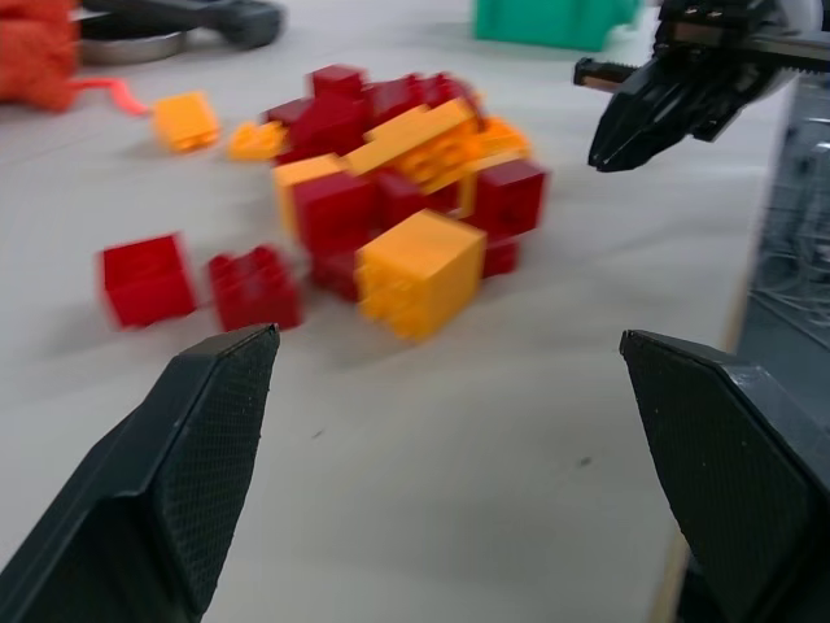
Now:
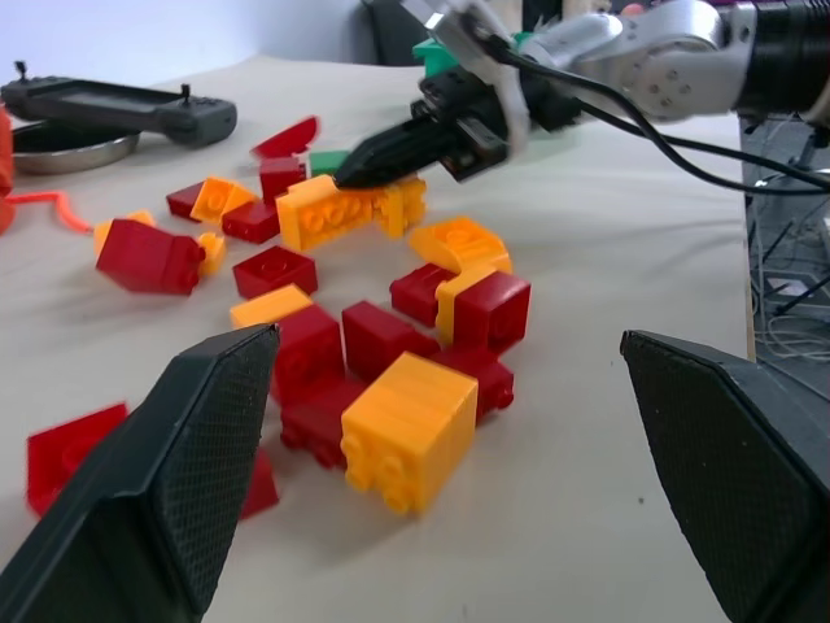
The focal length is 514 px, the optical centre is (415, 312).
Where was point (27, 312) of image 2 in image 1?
[90, 174]
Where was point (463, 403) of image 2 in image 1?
[470, 246]
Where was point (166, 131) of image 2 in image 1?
[218, 28]
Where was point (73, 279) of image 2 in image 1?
[129, 151]
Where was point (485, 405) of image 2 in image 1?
[493, 267]
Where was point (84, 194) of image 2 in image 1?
[139, 83]
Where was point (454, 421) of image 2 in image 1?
[459, 260]
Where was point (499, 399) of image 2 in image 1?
[506, 261]
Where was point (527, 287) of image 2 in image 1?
[540, 175]
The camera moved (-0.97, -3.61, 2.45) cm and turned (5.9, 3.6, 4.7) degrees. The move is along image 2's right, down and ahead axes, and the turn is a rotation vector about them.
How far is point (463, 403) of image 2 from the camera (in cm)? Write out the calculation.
Match in image 1: (470, 246)
Lens distortion: small
Corrected for the turn = (470, 246) rotated by (-5.9, -3.6, -4.7) degrees = (434, 297)
Parallax in y = 297 - 403 = -106 px
Pixels from centre = 297 - 312 = -15 px
Depth = (focal length × move down - pixels from centre × move ahead) / parallax = (514 × (-3.61) - (-15) × 2.45) / (-106) = (-1855.54 - (-36.75)) / (-106) = -1818.79 / (-106) = 17.2 cm
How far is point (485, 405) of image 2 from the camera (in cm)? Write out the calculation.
Match in image 1: (493, 267)
Lens distortion: small
Corrected for the turn = (493, 267) rotated by (-5.9, -3.6, -4.7) degrees = (458, 315)
Parallax in y = 315 - 405 = -90 px
Pixels from centre = 315 - 312 = 3 px
Depth = (focal length × move down - pixels from centre × move ahead) / parallax = (514 × (-3.61) - 3 × 2.45) / (-90) = (-1855.54 - 7.35) / (-90) = -1862.89 / (-90) = 20.7 cm
